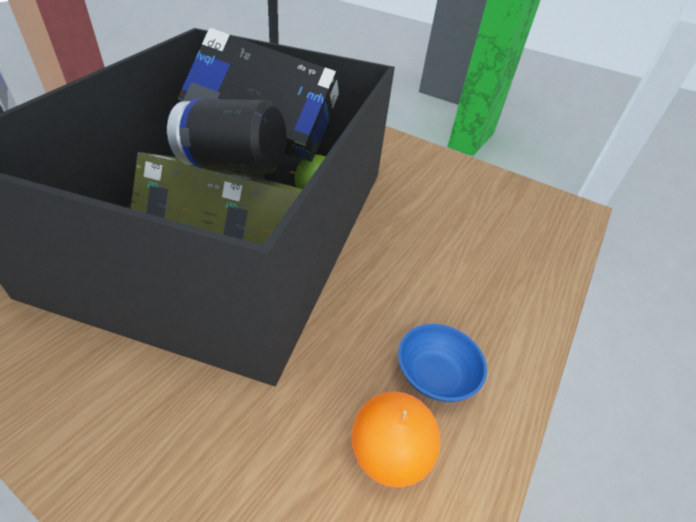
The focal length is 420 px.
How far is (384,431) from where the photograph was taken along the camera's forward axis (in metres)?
0.307

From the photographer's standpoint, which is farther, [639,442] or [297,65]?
[639,442]

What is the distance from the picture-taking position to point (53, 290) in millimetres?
398

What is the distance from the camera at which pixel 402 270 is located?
1.714ft

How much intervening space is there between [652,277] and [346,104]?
1764 millimetres

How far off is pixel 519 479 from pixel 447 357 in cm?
12.3

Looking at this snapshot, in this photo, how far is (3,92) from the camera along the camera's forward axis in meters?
0.473

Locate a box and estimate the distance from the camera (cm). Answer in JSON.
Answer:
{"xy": [210, 197], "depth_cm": 47.5}

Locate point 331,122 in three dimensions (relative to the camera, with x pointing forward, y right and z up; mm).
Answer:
(633, -24, 210)

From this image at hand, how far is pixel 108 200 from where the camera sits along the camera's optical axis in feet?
1.724

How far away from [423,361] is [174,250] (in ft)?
0.849

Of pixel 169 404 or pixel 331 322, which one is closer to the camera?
pixel 169 404

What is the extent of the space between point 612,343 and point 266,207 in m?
1.499

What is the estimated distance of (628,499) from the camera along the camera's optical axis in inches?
43.65

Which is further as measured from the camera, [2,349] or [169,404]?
[2,349]

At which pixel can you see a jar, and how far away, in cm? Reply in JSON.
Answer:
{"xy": [228, 135], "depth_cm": 41.3}

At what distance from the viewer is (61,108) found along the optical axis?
0.430 meters

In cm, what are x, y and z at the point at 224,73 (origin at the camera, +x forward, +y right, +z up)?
(52.0, -15.3, 23.3)

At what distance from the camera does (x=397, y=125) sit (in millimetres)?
2615

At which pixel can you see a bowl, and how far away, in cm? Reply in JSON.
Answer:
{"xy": [442, 363], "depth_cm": 42.3}
